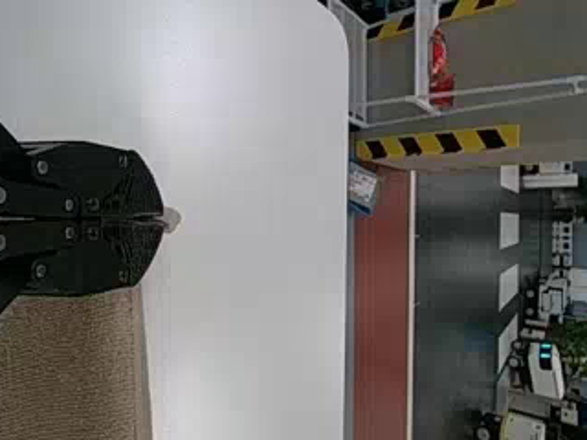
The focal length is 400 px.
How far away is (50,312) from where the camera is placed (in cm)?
21.2

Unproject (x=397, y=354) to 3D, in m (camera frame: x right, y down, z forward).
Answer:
(0.712, 0.926, 2.721)

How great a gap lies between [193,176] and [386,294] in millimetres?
2426

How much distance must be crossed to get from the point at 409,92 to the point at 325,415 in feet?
6.14

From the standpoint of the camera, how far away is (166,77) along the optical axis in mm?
267

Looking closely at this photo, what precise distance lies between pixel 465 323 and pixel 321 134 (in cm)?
439.8

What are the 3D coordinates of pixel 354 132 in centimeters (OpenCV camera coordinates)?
(33.8, -47.9, 217.7)

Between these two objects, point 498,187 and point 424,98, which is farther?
point 498,187

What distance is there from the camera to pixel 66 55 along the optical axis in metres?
0.22

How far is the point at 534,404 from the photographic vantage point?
222.91 inches

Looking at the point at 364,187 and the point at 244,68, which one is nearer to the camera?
the point at 244,68

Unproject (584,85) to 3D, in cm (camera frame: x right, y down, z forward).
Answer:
(117.5, -54.6, 158.0)

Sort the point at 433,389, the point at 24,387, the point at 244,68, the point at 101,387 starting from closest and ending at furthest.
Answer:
the point at 24,387 → the point at 101,387 → the point at 244,68 → the point at 433,389

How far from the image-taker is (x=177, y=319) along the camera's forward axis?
278mm

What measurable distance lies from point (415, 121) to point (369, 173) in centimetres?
34.1

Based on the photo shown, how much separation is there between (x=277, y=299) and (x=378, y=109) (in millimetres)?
1901

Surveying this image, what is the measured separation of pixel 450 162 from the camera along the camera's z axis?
2272 mm

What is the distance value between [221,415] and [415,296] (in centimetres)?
291.0

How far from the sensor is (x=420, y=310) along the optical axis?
3.12 meters

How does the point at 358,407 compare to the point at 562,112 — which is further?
the point at 358,407

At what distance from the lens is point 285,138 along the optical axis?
1.222 ft

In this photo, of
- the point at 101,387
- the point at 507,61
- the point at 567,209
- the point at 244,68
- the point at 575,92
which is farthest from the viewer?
the point at 567,209

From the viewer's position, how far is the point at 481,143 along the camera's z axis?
1.85 meters
